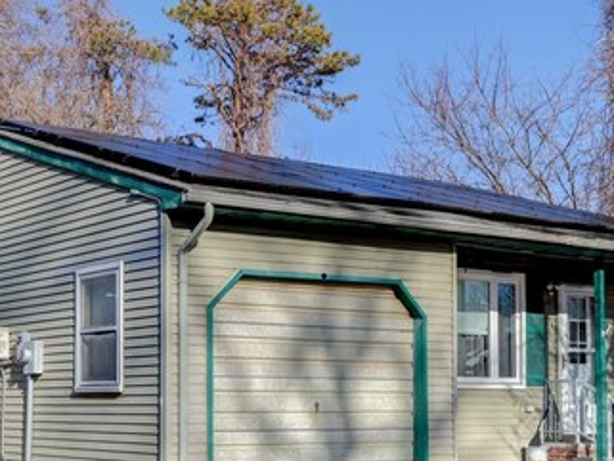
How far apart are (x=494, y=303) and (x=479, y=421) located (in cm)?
159

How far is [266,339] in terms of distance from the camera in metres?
12.7

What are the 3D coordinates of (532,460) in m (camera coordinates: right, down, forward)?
(3.01, 3.06, 15.87)

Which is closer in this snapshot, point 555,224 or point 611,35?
point 555,224

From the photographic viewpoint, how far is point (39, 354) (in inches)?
545

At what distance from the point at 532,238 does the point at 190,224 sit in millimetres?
4192

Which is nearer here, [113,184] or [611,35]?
[113,184]

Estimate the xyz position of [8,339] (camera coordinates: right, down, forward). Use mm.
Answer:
(-3644, 1338, 14894)

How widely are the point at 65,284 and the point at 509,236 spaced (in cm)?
508

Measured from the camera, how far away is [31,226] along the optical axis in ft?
48.0

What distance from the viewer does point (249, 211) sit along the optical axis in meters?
11.9

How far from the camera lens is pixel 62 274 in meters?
13.9

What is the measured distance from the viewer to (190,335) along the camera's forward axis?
12.0m

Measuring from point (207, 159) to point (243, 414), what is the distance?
340cm

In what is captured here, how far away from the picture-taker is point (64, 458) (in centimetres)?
1363

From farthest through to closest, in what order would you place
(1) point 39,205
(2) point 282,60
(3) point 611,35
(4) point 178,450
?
(2) point 282,60, (3) point 611,35, (1) point 39,205, (4) point 178,450

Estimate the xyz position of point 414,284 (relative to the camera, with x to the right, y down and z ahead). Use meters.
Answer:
(1.23, 0.62, 13.81)

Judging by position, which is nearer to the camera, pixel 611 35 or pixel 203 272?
pixel 203 272

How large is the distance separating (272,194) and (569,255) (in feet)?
14.5

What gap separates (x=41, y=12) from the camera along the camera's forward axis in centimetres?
3190

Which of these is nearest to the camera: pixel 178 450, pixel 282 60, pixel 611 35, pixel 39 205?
pixel 178 450

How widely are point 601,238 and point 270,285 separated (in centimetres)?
462

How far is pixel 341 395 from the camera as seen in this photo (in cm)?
1325
